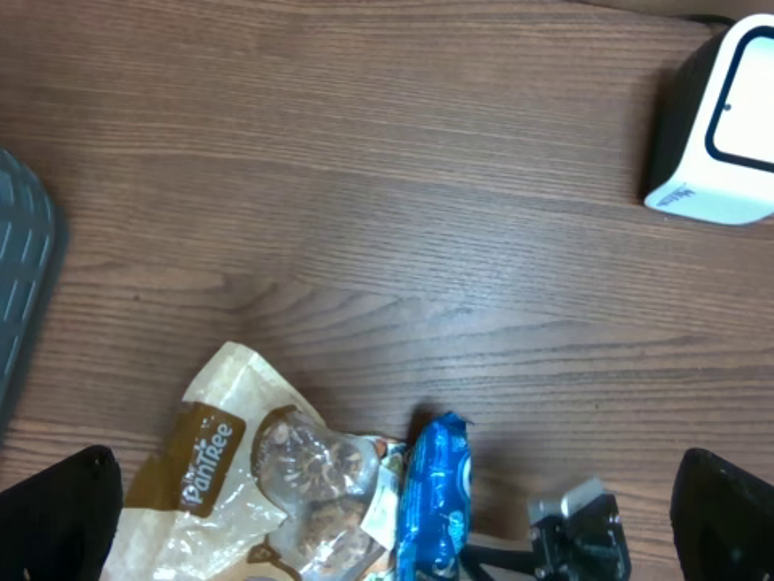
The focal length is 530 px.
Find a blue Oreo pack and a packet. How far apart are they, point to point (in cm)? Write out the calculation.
Blue Oreo pack: at (436, 493), depth: about 35.0 cm
Packet: at (263, 497), depth: about 34.6 cm
Gap in the image plane: about 11.5 cm
Depth gap = 35.0 - 34.6 = 0.4 cm
Total distance = sqrt(gap in the image plane^2 + depth gap^2) = sqrt(11.5^2 + 0.4^2) = 11.5 cm
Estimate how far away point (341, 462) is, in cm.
35.9
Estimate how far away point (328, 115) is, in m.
0.404
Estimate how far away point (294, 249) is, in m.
0.397
